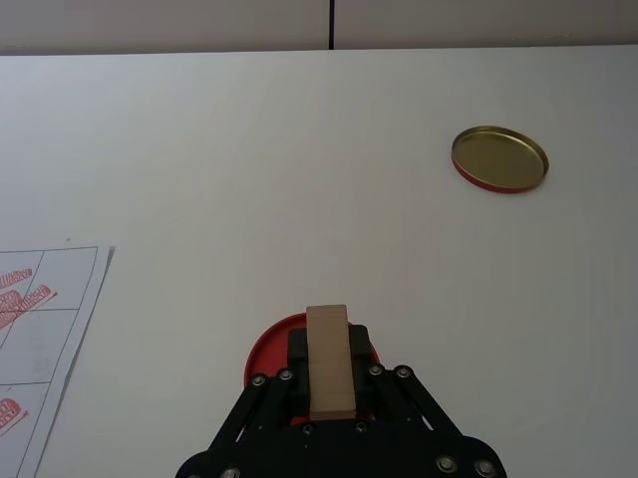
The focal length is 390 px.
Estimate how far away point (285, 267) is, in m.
0.223
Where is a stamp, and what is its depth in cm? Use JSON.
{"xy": [329, 361], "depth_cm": 15.3}
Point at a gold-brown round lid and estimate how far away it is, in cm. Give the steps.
Pixel: (498, 158)
Edges: (451, 146), (546, 173)
Size in the image = √((546 - 451)² + (173 - 146)²) = 99 px
Physical size ≈ 6.3 cm
Depth = focal length × physical size / size in the image = 390 × 6.3 / 99 = 24.8 cm
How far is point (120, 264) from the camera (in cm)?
22.7
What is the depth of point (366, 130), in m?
0.289
